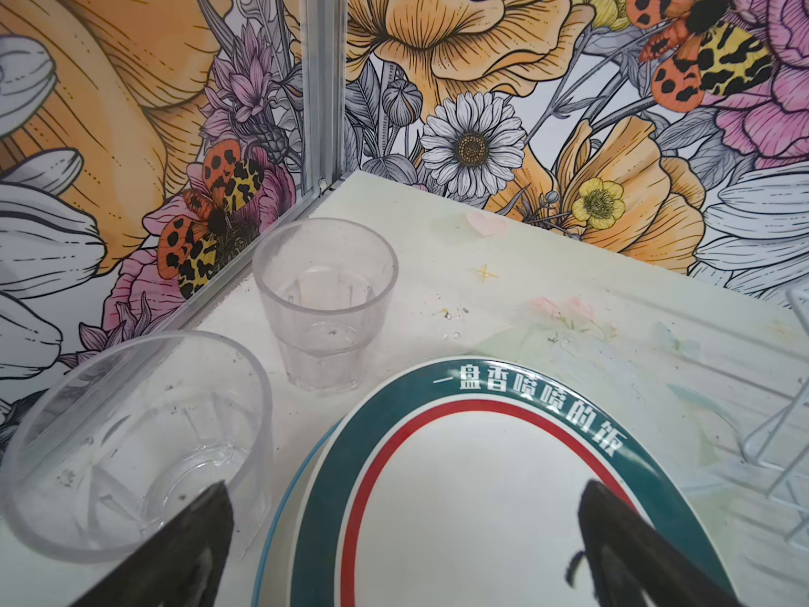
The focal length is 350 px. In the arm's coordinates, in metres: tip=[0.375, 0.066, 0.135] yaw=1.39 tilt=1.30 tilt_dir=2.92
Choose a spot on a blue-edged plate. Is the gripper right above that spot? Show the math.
Blue-edged plate: pixel (279, 545)
Where the gripper would land: (374, 589)
Error right in the picture ≈ -0.043 m
Error up in the picture ≈ 0.012 m
Picture right, in the arm's axes = (cos(yaw), sin(yaw)) = (cos(1.39), sin(1.39)) = (0.180, 0.984)
Picture up, in the arm's axes = (-sin(yaw), cos(yaw)) = (-0.984, 0.180)
Move = error right × picture right + error up × picture up = -0.043 × (0.180, 0.984) + 0.012 × (-0.984, 0.180) = (-0.020, -0.040) m
Target = tip + move = (0.375, 0.066) + (-0.020, -0.040) = (0.355, 0.026) m
Length of the move = √((-0.020)² + (-0.040)²) = 0.045 m
Lined up (within 0.02 m)? 0.045 ≥ 0.02, so no
